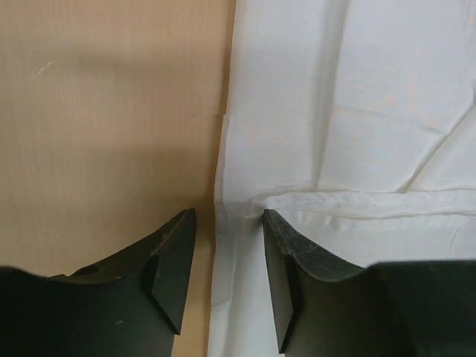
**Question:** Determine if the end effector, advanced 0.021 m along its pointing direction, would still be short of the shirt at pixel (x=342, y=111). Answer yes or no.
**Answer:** yes

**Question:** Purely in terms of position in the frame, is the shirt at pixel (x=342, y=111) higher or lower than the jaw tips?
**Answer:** higher

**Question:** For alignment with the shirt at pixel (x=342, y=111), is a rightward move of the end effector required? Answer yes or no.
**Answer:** yes

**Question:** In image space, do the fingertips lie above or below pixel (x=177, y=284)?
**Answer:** above

